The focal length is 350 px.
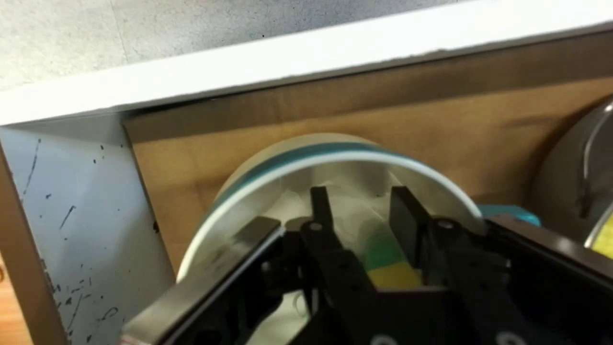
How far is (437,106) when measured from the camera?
0.554ft

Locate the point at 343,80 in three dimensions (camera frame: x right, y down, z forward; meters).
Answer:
(0.018, -0.045, 0.171)

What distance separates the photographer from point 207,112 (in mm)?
181

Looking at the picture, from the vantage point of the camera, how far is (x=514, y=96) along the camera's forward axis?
16.4 cm

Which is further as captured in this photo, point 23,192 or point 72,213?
point 72,213

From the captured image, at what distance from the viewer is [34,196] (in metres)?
0.130

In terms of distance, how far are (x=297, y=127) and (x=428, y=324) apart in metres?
0.119

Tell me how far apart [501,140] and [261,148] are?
11.8 centimetres

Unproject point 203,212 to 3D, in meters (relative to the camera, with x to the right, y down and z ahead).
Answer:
(-0.057, 0.023, 0.197)

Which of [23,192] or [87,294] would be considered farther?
[87,294]

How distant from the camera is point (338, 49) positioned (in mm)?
101

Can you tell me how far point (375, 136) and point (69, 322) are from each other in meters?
0.154

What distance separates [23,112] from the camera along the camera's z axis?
0.114 meters

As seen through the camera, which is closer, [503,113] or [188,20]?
[503,113]

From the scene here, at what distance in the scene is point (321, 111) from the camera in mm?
176

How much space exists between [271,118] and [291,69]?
0.253 feet

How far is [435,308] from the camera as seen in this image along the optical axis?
84 millimetres
